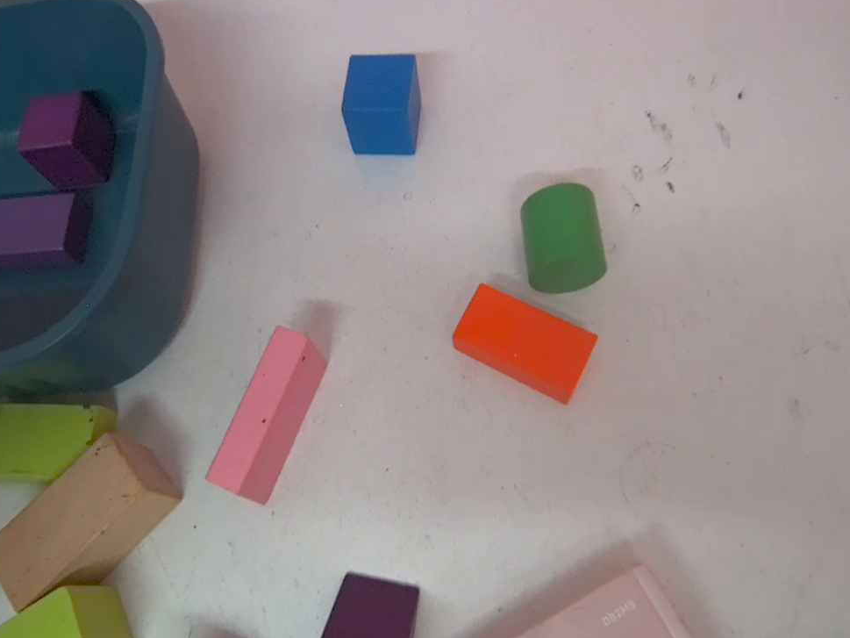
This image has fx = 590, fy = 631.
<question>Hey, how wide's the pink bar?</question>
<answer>26 mm</answer>
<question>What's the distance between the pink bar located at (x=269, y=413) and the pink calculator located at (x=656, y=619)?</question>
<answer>147 mm</answer>
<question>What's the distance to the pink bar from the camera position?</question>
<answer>221 mm</answer>
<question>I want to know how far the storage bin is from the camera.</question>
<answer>228 mm</answer>
